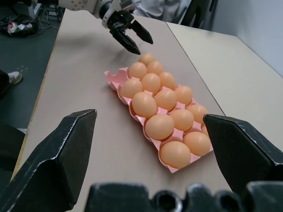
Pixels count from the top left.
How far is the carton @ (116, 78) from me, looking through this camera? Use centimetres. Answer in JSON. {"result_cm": 36.6}
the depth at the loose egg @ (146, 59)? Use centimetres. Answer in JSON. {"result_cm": 42.3}
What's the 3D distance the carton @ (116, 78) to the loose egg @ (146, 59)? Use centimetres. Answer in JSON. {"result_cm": 10.4}
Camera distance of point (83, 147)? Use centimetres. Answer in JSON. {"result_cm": 7.8}
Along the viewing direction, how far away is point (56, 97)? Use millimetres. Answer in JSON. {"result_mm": 307}
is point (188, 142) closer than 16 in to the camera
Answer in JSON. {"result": true}
